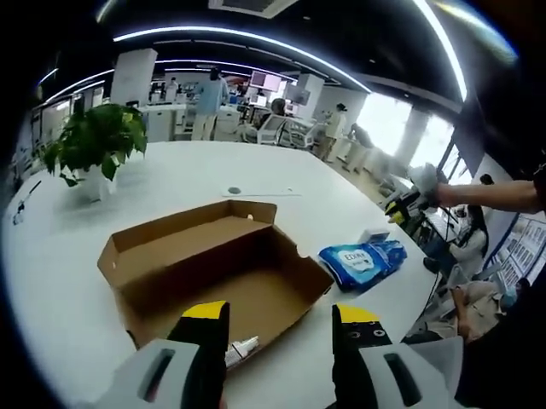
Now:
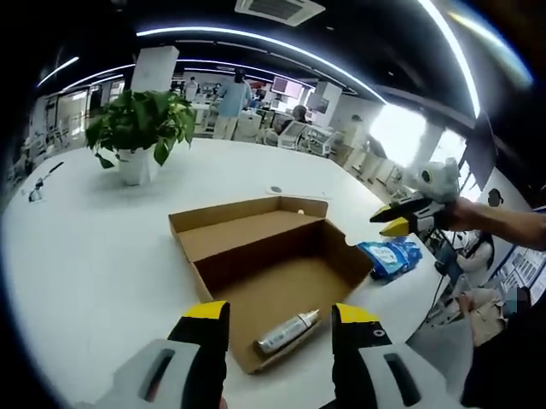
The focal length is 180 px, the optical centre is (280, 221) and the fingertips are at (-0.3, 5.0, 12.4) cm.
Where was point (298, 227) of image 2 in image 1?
[240, 236]
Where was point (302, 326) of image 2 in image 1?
[237, 355]
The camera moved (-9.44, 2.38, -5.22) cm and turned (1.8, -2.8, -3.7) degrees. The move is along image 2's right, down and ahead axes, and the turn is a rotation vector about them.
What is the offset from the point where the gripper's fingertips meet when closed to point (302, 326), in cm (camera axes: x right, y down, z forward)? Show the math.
In image 1: (237, 355)
Lens distortion: too large to triangulate
Estimated depth ≈ 23.6 cm
Right of the camera ≈ 3.3 cm
Down from the camera ≈ 15.9 cm
From the fingertips = (right, down, depth) − fingertips = (3.3, 15.9, 23.6) − (-0.3, 5.0, 12.4) = (3.6, 10.9, 11.2) cm
Between the fingers? no
